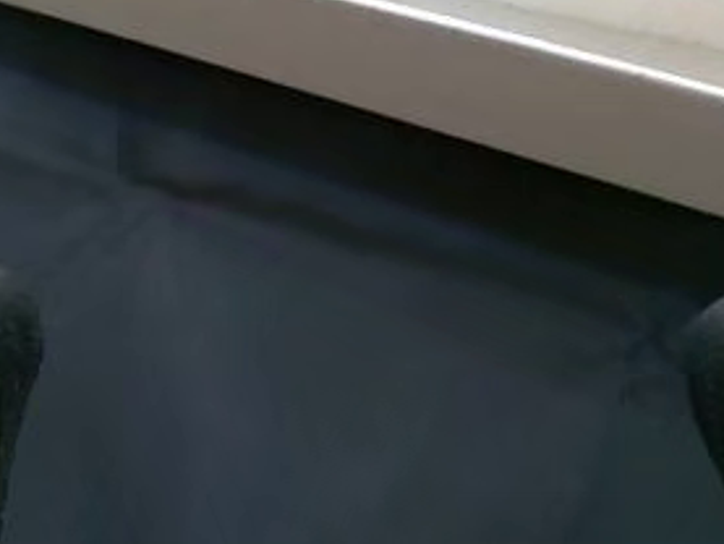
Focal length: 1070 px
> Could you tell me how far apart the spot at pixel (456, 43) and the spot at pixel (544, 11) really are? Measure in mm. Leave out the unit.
59
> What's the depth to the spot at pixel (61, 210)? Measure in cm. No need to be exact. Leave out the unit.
25
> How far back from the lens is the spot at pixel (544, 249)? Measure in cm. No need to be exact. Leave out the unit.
22
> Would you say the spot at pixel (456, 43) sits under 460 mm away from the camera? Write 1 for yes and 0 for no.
1
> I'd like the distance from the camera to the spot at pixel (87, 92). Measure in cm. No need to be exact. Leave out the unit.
28
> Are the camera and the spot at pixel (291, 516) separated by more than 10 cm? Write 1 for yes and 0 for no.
1
